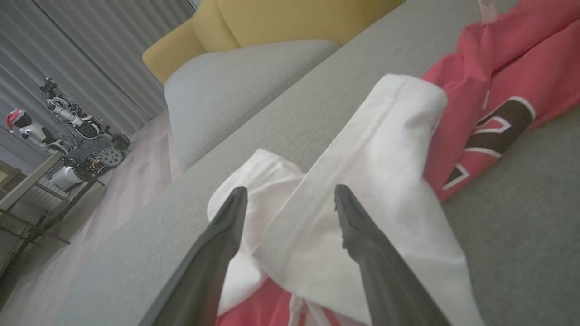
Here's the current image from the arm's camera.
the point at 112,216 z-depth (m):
1.42
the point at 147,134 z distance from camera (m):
2.59
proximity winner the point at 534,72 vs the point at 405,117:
point at 405,117
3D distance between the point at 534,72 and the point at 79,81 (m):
3.88
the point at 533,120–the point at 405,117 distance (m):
0.09
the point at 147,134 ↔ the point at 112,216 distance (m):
1.49
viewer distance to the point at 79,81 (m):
2.63
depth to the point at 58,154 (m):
1.66
